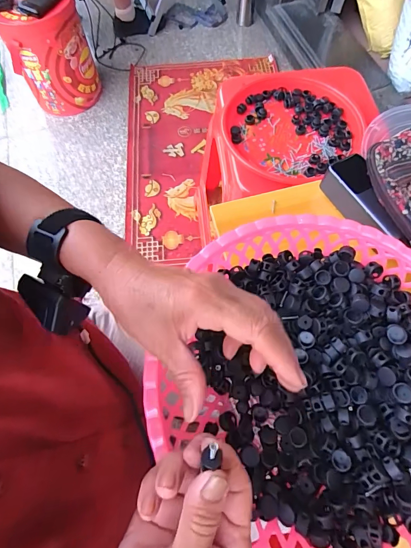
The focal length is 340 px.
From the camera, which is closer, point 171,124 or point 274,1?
point 171,124

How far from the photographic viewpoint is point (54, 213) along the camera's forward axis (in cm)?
27.2

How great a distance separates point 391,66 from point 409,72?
0.071 m

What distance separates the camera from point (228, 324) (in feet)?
0.702

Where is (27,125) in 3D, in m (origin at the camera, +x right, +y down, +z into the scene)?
(-0.674, -0.568, 1.206)

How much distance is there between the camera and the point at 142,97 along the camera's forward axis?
1206mm

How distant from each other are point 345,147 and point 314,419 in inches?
16.55

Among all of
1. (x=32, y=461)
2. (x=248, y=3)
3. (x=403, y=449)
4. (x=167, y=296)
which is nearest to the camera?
(x=167, y=296)

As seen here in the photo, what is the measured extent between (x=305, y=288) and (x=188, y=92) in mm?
1126

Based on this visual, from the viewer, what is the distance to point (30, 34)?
889 mm

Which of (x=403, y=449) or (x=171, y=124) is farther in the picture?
(x=171, y=124)

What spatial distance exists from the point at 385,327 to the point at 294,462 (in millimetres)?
158

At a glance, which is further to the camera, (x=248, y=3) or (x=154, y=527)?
(x=248, y=3)

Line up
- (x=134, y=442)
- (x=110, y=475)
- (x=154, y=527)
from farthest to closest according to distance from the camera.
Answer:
(x=134, y=442)
(x=110, y=475)
(x=154, y=527)

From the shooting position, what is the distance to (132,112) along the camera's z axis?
118.7 cm

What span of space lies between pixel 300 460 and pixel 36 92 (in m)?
1.300

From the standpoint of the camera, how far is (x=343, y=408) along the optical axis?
35.6 centimetres

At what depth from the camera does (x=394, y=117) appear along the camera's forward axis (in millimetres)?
526

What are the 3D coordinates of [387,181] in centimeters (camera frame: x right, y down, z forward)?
(22.4, -11.8, 41.0)

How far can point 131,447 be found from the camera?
409 mm

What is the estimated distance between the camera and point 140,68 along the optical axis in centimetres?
123.4

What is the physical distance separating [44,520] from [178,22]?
1690mm

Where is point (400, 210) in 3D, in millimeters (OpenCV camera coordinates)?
(231, -79, 400)
